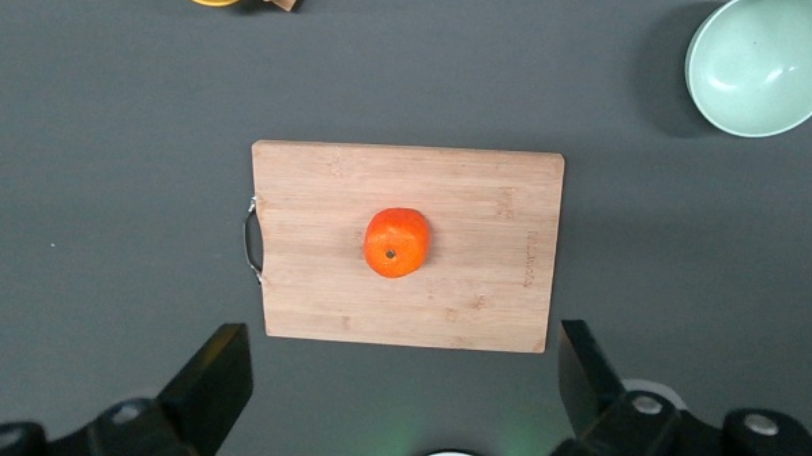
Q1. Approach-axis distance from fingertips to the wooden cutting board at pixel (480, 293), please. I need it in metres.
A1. ~0.420 metres

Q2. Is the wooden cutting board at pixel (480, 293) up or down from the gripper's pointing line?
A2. down

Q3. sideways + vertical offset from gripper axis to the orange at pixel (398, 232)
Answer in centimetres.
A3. 3.1 centimetres to the left, then 4.4 centimetres down

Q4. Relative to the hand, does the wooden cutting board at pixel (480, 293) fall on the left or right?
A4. right

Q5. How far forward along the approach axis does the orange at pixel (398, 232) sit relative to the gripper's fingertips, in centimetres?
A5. ~35.7 centimetres

